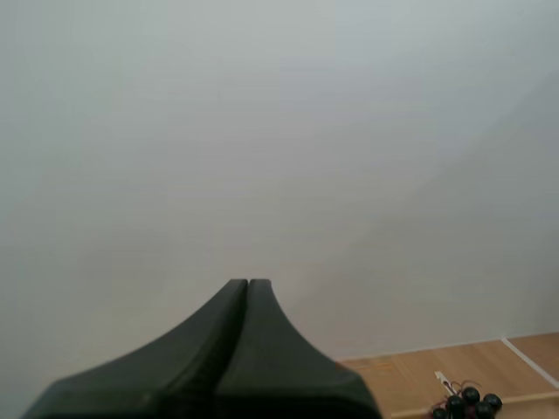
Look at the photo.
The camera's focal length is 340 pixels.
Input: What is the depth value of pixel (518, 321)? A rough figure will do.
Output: 25 inches
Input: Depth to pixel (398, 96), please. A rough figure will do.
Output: 20 inches
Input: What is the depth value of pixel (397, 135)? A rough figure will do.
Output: 21 inches
